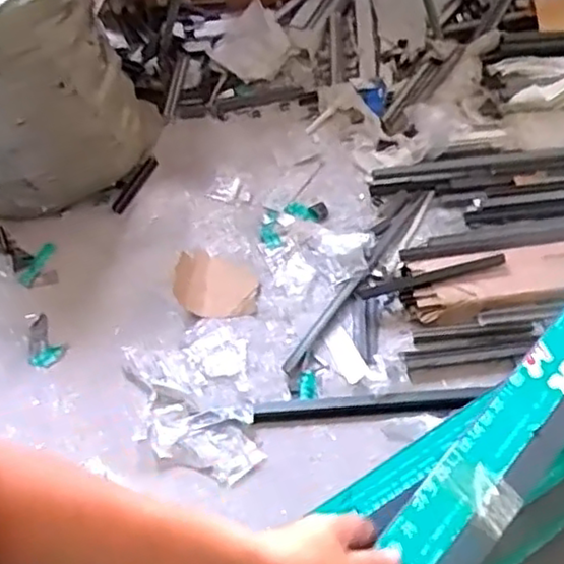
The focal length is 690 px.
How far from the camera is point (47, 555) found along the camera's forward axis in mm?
433

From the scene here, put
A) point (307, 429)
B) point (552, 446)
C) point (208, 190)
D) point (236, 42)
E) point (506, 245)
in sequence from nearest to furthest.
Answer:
point (552, 446), point (307, 429), point (506, 245), point (208, 190), point (236, 42)

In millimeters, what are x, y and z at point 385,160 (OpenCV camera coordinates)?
(277, -325, 1872)

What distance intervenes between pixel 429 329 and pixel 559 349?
1019 mm

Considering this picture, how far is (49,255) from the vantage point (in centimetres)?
181.4

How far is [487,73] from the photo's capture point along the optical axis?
6.569 ft

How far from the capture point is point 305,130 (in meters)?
2.04

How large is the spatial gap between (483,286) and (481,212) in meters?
0.25

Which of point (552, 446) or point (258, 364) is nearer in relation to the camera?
point (552, 446)

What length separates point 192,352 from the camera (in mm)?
1625

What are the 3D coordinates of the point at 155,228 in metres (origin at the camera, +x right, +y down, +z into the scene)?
(-0.333, -0.141, 1.831)

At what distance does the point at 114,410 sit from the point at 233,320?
348 mm

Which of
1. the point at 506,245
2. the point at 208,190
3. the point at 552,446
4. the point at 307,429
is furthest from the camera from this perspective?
the point at 208,190

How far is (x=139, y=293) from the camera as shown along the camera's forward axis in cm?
172.5

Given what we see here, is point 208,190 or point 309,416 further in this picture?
point 208,190

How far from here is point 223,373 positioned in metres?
1.59

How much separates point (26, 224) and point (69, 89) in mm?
491

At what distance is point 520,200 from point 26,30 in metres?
1.23

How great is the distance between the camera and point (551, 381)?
1.966ft

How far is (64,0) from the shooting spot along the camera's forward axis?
1443 mm

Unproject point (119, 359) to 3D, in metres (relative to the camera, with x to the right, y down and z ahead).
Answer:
(-0.385, 0.183, 1.633)

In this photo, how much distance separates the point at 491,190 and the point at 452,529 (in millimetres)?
1421
